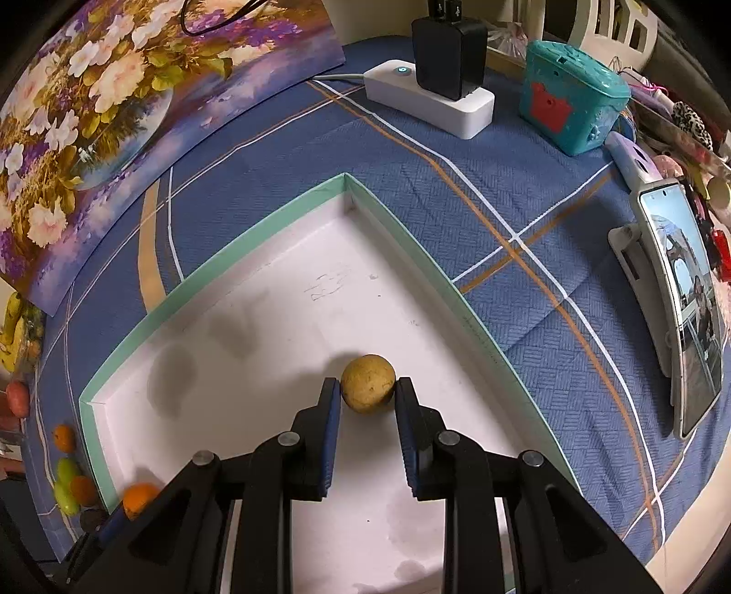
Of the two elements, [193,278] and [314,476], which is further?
[193,278]

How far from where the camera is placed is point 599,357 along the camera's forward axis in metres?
0.117

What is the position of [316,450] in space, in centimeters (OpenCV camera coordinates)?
(-1.4, 4.1, 7.6)

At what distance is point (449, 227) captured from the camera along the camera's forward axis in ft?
0.506

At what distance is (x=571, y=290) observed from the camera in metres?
0.131

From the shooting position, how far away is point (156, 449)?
0.473 ft

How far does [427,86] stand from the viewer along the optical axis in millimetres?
159

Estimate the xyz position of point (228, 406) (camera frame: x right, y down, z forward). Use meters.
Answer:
(-0.080, 0.055, 0.145)

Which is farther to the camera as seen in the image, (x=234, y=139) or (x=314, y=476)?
(x=234, y=139)

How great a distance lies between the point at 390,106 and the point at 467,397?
0.240m

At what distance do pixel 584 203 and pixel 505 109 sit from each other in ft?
0.389

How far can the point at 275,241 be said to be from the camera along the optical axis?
158 millimetres

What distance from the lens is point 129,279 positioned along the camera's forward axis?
0.191 meters

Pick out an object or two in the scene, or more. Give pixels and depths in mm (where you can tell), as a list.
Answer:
- tray (256, 229): 144 mm
- stand (646, 297)
- teal box (571, 101)
- small round yellow-brown fruit (368, 383): 116 mm
- black charger (439, 92): 158 mm

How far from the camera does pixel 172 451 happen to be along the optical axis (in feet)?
0.466

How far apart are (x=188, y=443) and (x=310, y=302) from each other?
12.5cm

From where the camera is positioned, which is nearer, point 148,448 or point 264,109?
point 148,448

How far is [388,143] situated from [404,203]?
0.065 m
